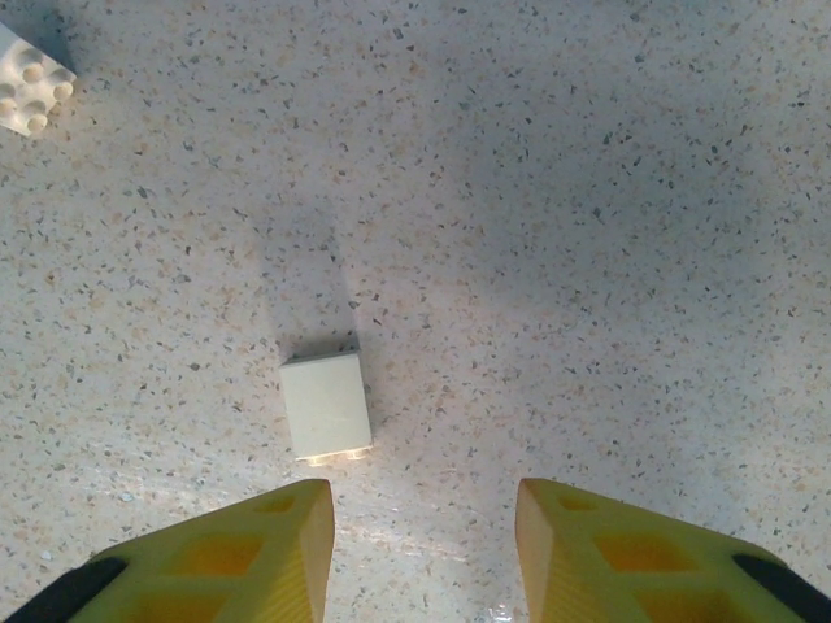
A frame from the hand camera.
| fingertip-to-cream brick distance | 112 mm. |
